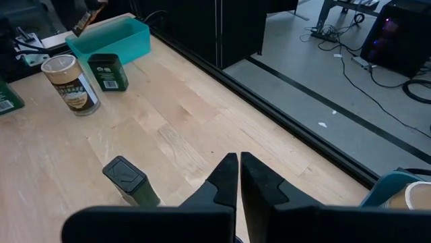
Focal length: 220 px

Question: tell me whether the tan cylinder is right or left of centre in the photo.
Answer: left

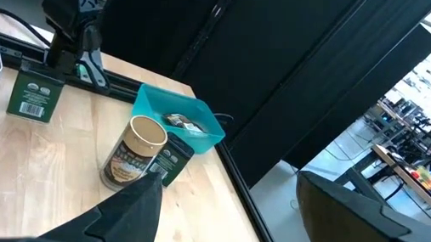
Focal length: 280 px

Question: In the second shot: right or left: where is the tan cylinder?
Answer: left

